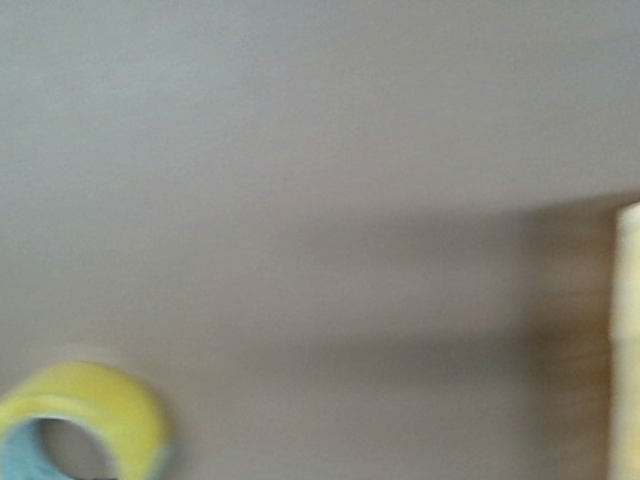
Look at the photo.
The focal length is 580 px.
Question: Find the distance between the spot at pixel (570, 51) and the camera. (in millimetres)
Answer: 345mm or so.

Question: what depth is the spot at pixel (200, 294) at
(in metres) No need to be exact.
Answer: I'd say 0.38m.

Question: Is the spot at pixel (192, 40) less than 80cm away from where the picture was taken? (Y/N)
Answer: Y.

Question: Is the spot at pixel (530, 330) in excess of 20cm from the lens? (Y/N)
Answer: Y.

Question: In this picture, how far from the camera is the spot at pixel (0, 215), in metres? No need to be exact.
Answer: 0.37m or so.

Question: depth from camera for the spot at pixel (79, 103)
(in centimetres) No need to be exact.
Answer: 36cm.

